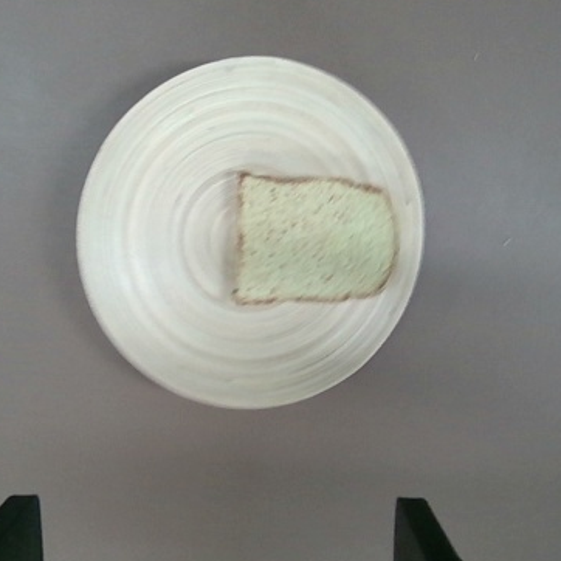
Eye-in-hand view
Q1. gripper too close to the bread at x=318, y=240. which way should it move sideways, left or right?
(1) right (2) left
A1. 2

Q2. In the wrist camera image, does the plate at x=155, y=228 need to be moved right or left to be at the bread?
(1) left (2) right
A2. 2

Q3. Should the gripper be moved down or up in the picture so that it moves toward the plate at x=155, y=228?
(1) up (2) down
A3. 1

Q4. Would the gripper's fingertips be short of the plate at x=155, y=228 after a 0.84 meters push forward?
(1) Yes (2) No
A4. 2

